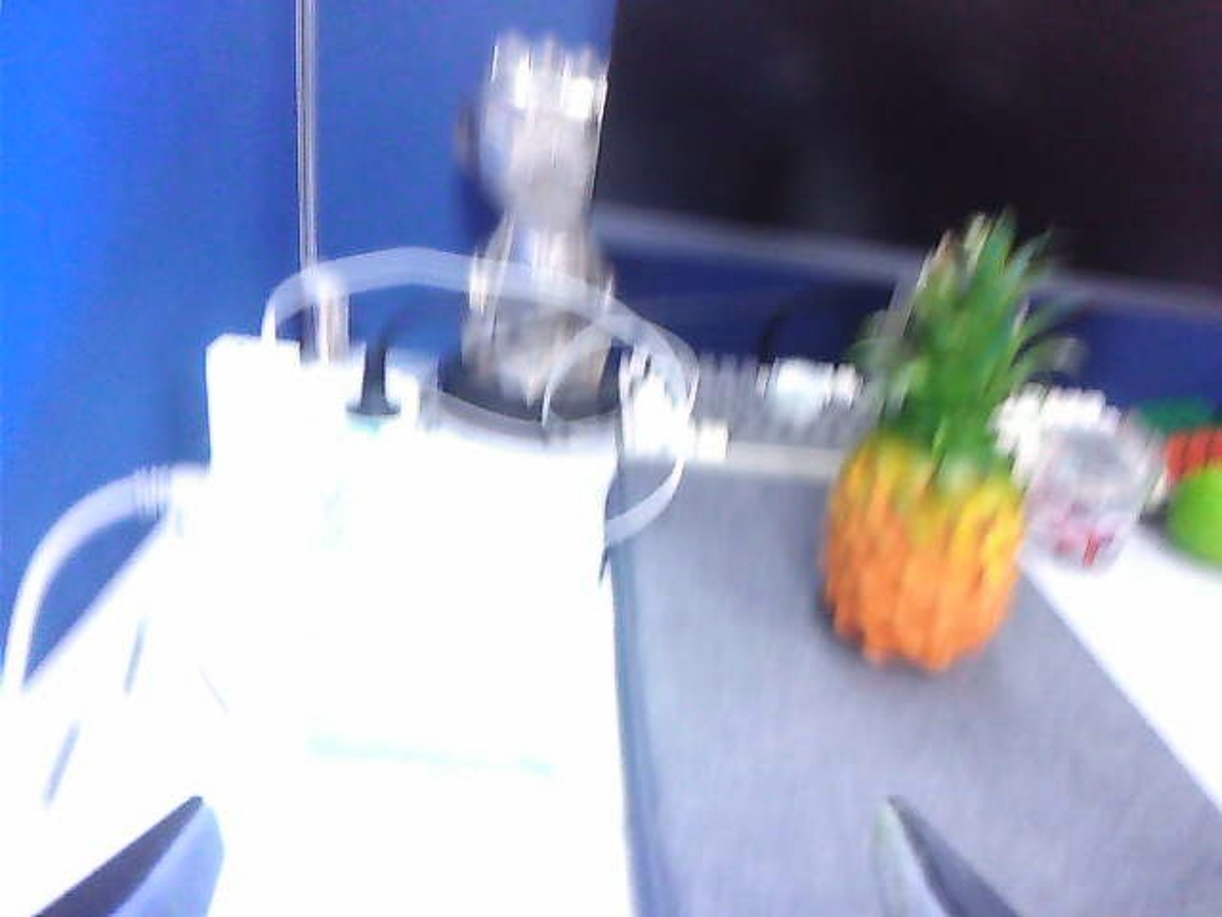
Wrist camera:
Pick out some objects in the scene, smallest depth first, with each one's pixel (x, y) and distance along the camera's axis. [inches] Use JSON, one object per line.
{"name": "orange pineapple", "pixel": [925, 524], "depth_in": 16.4}
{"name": "black monitor", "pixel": [1098, 123], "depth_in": 23.2}
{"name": "clear plastic cup", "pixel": [1089, 488], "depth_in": 23.8}

